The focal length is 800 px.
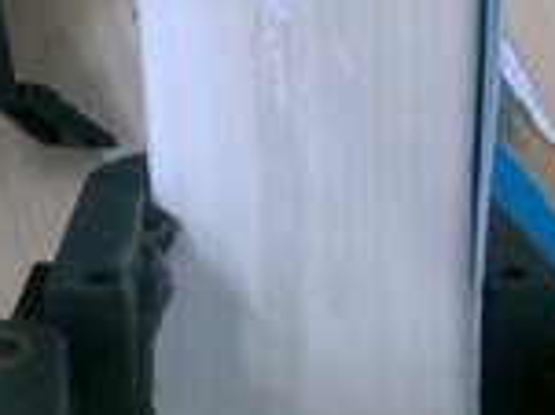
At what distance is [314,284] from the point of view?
85 millimetres

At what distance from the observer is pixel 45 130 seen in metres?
0.270

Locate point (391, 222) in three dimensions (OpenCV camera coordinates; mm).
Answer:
(11, 1, 82)

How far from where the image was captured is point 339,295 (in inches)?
3.30

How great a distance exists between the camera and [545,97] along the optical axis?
324 millimetres

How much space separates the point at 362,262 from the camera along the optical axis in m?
0.083

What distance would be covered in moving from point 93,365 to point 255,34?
37mm

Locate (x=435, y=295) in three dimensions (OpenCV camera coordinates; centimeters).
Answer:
(1.5, 0.9, 8.1)

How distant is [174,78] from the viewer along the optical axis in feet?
0.289

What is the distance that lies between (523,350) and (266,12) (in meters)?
0.042

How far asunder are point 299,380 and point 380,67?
0.110 feet

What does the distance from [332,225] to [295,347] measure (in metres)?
0.014

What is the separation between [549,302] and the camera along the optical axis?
8.0cm

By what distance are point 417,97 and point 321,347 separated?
0.090ft

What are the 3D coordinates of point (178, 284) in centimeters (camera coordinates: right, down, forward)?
(-1.1, 0.9, 9.0)

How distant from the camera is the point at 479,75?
7.9 centimetres

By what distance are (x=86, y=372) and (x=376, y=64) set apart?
0.135 ft

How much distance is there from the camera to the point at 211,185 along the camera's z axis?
0.289ft
